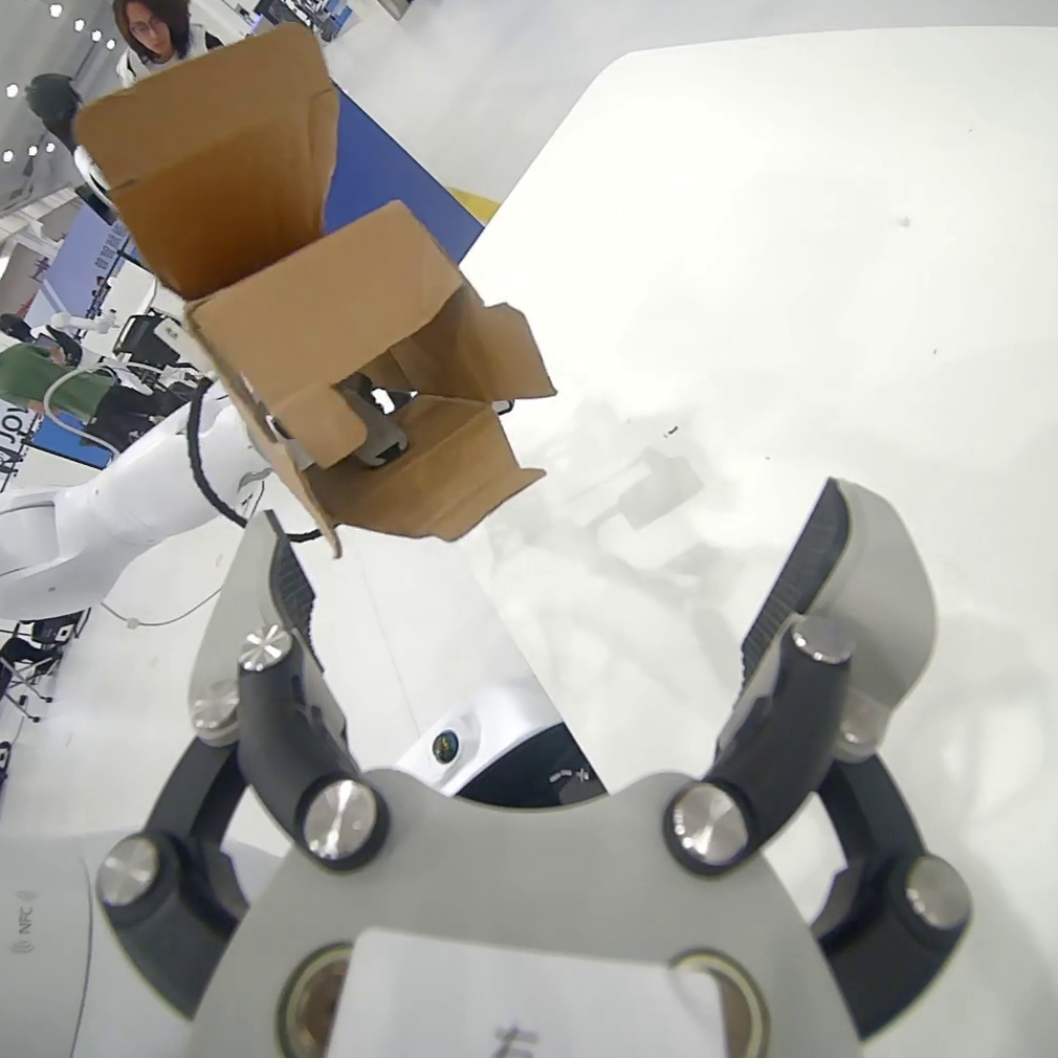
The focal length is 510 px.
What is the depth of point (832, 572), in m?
0.080
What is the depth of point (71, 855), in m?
0.315
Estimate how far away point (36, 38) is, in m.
4.366
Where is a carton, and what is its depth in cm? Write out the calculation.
Position in the image: (218, 157)
Opposite edges: (167, 71), (486, 515)
Size in pixels = sqrt((486 - 167)**2 + (515 - 71)**2) = 547 px
True size ~ 15.8 cm
Distance = focal length * true size / size in pixels = 510 * 15.8 / 547 = 14.7 cm
